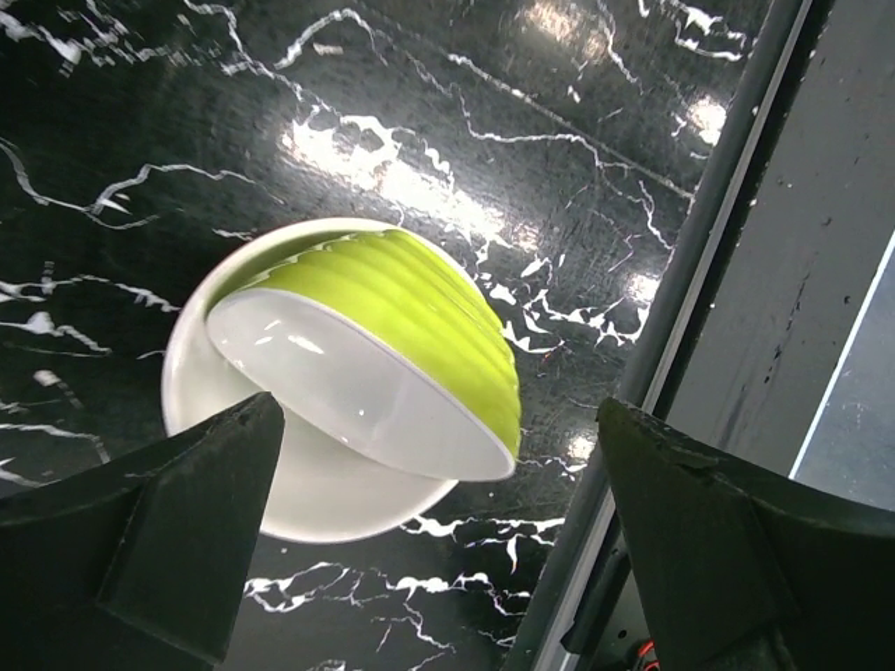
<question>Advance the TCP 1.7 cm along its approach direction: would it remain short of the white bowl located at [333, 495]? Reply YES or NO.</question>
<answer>NO</answer>
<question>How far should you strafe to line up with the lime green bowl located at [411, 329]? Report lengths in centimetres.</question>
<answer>left 0.8 cm</answer>
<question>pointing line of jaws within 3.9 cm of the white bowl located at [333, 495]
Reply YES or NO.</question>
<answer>NO</answer>
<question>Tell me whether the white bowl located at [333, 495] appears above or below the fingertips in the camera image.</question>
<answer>below</answer>
